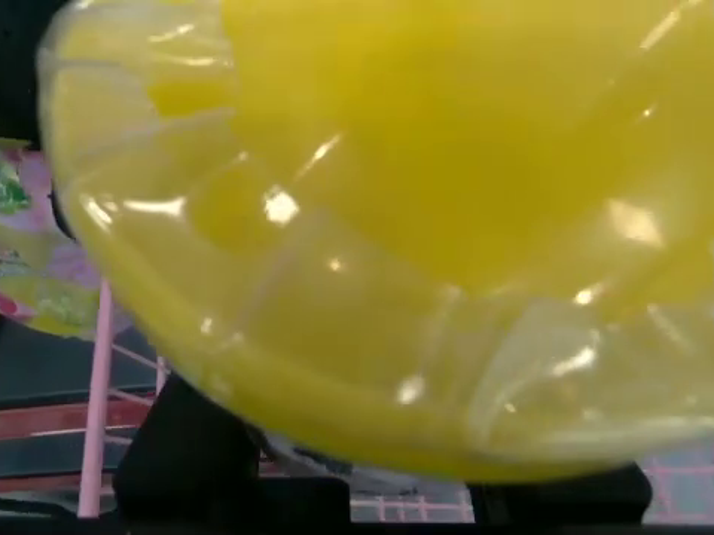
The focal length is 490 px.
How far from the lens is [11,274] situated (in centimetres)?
33.7

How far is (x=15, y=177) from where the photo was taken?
272 mm

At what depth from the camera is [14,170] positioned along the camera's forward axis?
27.1 centimetres

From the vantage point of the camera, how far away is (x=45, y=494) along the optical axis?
777 mm

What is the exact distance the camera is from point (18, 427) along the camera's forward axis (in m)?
0.428

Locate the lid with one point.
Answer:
(433, 223)

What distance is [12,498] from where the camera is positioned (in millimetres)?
774

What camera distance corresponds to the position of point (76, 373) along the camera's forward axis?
416mm

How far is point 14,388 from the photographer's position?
0.413 m
